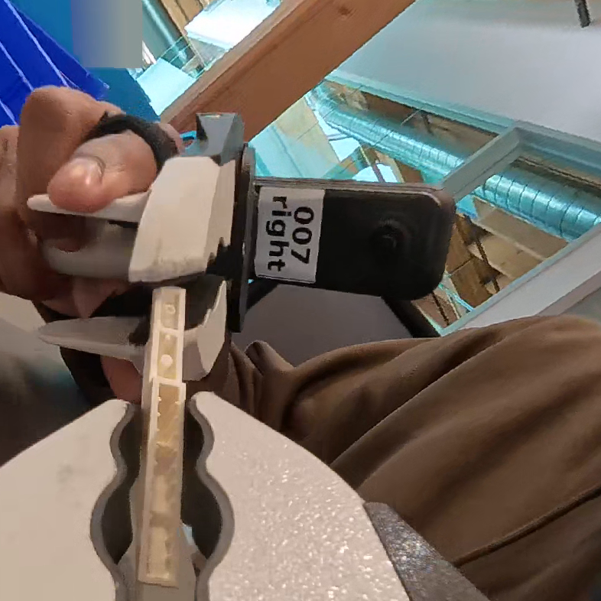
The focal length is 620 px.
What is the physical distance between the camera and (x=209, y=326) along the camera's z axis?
20.0 cm

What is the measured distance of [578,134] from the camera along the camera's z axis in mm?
3158

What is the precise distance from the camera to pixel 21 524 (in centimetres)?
7.9

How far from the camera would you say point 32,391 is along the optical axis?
12.40 inches

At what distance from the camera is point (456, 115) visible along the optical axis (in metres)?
4.012

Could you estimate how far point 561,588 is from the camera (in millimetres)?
295

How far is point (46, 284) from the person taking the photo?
0.780 feet

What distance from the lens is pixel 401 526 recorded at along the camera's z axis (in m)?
0.091
